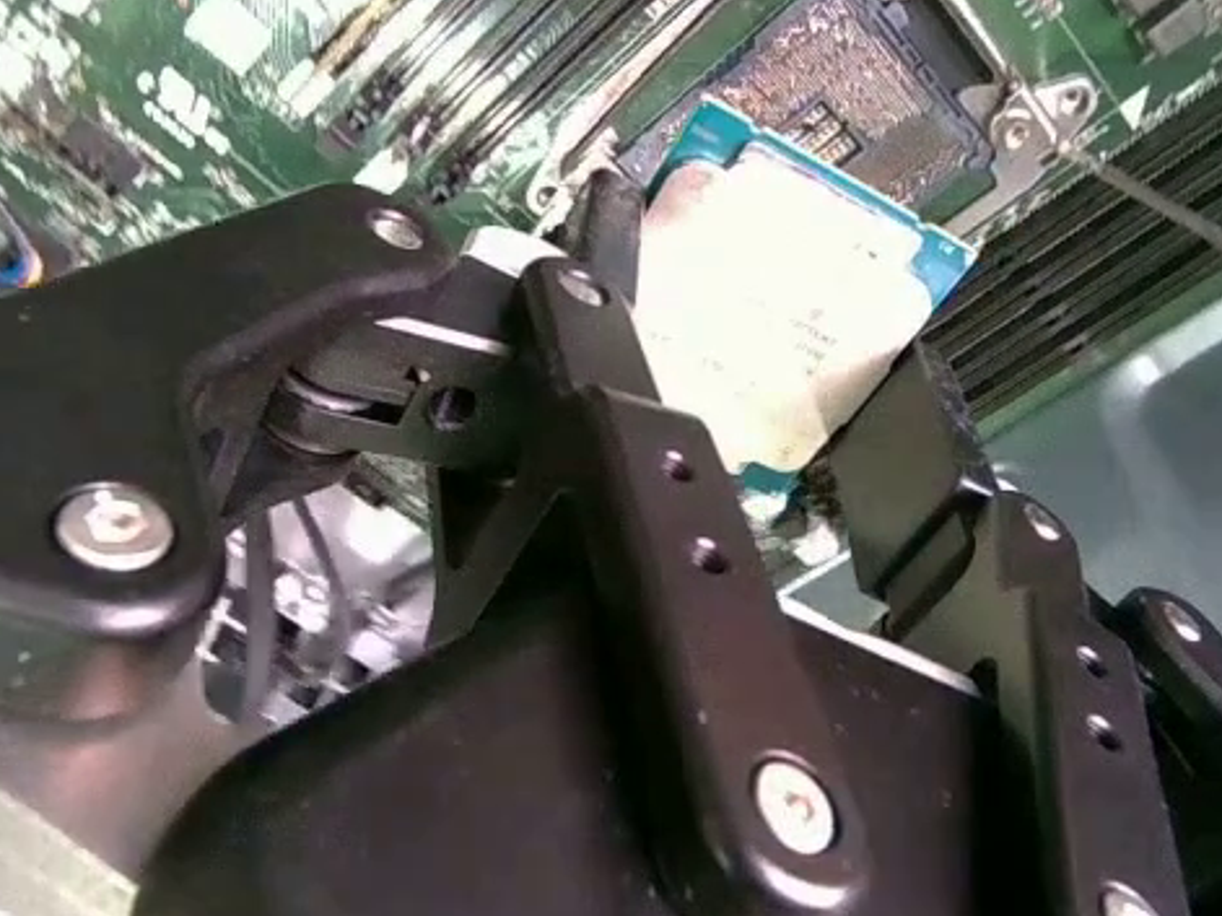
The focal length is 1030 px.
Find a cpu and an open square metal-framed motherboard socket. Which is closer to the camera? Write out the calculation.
Cpu: pixel (792, 304), depth ≈ 14.8 cm
Open square metal-framed motherboard socket: pixel (878, 68), depth ≈ 19.9 cm
Compare the depths: 14.8 < 19.9
Closer: cpu
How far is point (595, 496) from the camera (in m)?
0.09
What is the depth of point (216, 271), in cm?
8.8
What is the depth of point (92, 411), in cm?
6.9
